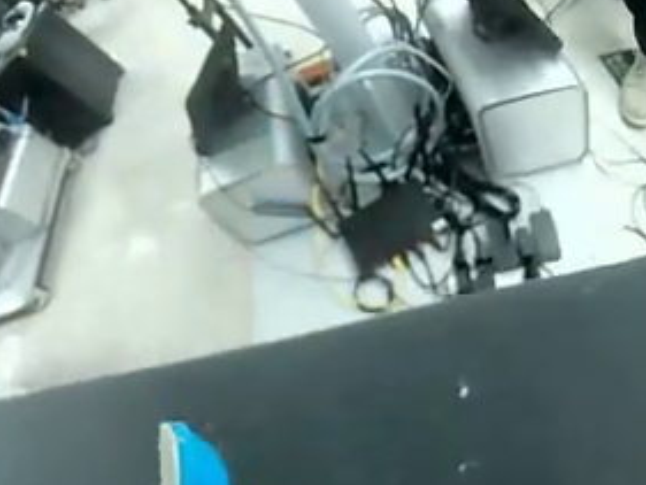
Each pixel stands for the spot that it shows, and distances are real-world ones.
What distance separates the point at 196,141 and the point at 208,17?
0.430 m

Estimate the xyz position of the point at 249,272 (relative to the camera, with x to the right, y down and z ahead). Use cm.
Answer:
(-18.4, 7.5, 121.0)

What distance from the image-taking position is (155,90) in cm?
190.3

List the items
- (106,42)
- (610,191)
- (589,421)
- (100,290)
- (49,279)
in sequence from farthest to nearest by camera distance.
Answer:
(106,42) → (49,279) → (100,290) → (610,191) → (589,421)

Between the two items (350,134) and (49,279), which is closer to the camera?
(350,134)

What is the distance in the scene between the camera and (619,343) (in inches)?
6.24

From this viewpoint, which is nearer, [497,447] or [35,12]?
[497,447]

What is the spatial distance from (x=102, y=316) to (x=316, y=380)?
4.479 ft

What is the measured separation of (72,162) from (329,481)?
2.108 meters

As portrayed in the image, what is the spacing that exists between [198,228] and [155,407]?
3.854ft

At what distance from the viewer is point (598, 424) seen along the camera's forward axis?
148mm

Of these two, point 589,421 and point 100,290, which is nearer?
point 589,421

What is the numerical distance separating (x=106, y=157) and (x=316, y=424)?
1890 millimetres

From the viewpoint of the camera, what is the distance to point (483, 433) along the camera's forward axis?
16.4 centimetres

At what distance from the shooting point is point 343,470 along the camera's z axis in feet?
0.583

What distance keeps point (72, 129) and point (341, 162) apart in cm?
152.5

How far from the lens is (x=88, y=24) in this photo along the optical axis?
286.2 centimetres

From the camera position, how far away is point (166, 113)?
1.773m

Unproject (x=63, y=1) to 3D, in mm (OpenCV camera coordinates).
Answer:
(-1956, -2149, 3300)

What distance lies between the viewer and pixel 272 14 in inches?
69.25

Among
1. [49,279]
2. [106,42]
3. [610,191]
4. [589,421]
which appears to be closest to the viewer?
[589,421]

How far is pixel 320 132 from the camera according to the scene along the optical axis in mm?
879

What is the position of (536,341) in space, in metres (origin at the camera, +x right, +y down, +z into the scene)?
(0.084, 0.033, 0.173)
